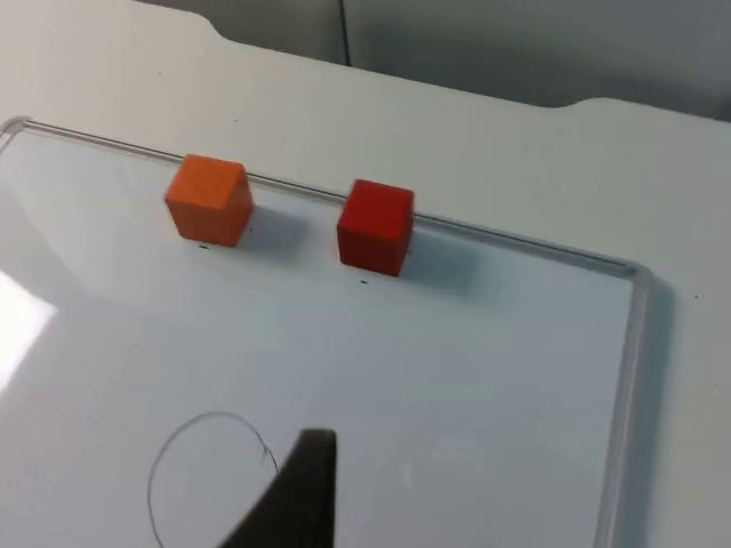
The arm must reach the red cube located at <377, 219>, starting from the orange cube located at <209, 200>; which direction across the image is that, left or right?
right
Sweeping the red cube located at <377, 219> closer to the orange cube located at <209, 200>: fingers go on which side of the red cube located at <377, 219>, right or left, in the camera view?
right
